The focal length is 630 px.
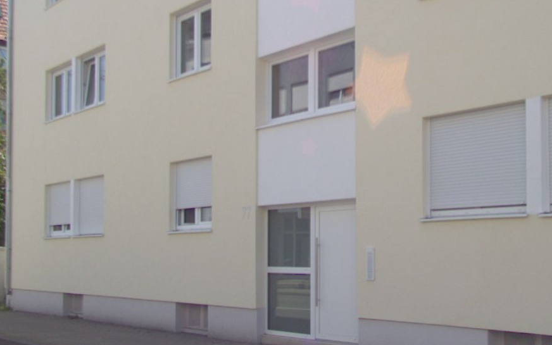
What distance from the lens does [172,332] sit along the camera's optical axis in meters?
11.5

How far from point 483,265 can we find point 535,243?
0.67 meters

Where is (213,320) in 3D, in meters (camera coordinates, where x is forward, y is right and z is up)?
(10.70, -1.07, -2.47)

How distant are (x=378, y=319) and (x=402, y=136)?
2370 millimetres

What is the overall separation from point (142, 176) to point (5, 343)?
12.6 ft

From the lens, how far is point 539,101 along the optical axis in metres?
6.92

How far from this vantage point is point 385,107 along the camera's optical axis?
27.8 ft

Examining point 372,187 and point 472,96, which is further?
point 372,187

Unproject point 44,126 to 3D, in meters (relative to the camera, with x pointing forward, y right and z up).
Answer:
(15.99, -5.66, 1.08)

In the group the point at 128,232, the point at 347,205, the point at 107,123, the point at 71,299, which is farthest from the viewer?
the point at 71,299

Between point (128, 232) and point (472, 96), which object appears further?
point (128, 232)

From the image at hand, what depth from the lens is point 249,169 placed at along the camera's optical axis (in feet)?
33.8

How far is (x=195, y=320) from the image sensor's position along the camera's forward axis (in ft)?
37.5

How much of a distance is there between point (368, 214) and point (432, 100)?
66.2 inches

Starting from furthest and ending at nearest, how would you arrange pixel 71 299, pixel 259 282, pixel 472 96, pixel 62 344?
pixel 71 299
pixel 62 344
pixel 259 282
pixel 472 96

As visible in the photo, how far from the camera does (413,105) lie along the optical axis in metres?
8.11

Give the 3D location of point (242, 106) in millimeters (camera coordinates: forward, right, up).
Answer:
(10599, -529, 1049)

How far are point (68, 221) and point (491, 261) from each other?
425 inches

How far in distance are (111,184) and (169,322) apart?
3377 mm

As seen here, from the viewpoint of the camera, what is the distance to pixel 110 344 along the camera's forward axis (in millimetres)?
10978

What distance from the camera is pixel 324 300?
923 centimetres

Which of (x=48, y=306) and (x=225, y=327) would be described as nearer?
(x=225, y=327)

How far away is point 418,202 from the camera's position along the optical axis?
7.93m
